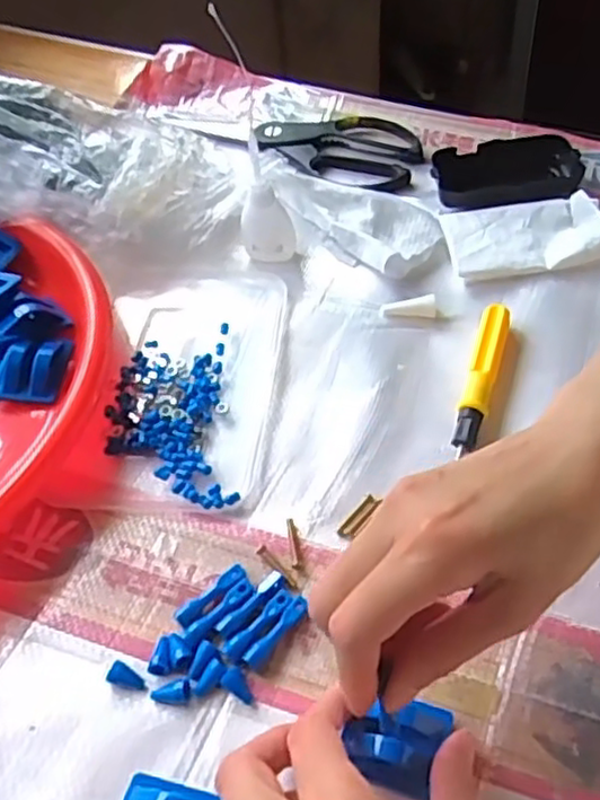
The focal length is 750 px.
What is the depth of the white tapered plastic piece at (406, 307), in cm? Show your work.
Edges: (382, 315), (437, 303)
Real size across the line of sight ≈ 3.6 cm
Size in the image = sqrt((437 - 382)^2 + (315 - 303)^2) = 56 px
Depth = focal length * real size / size in the image = 750 * 3.6 / 56 = 48.2 cm
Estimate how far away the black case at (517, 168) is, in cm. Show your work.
Edges: (436, 180), (582, 163)
Real size across the line of sight ≈ 10.9 cm
Size in the image = sqrt((582 - 436)^2 + (180 - 163)^2) = 147 px
Depth = focal length * real size / size in the image = 750 * 10.9 / 147 = 55.6 cm
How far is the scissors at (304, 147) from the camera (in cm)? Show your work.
Edges: (180, 120), (411, 165)
Real size across the line of sight ≈ 18.8 cm
Size in the image = sqrt((411 - 180)^2 + (165 - 120)^2) = 235 px
Depth = focal length * real size / size in the image = 750 * 18.8 / 235 = 60.0 cm
